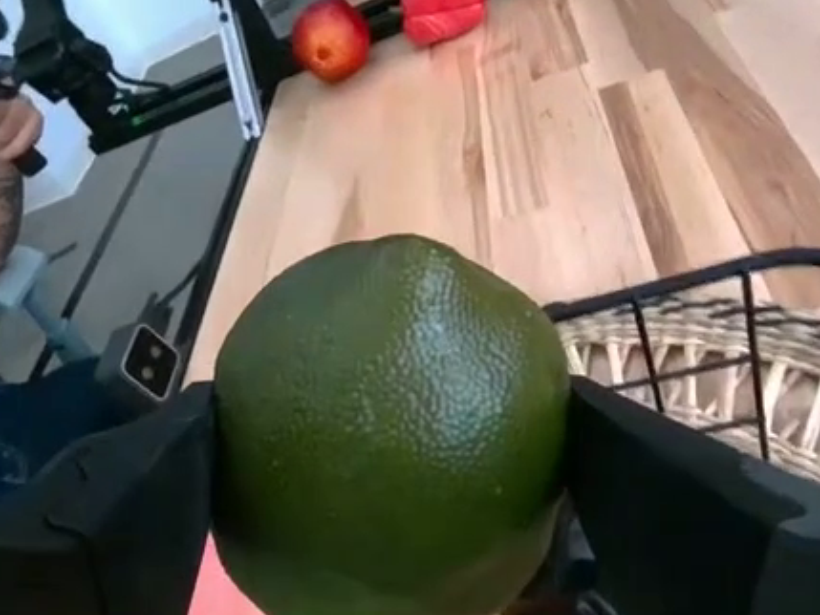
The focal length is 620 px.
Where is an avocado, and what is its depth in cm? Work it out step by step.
Position in the image: (392, 382)
Edges: (218, 438), (562, 438)
Apparent size = 562 - 218 = 344 px
True size ≈ 5.2 cm
Depth = focal length · true size / apparent size = 620 · 5.2 / 344 = 9.4 cm
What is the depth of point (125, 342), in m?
0.413
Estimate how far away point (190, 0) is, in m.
3.304
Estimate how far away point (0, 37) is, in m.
0.549
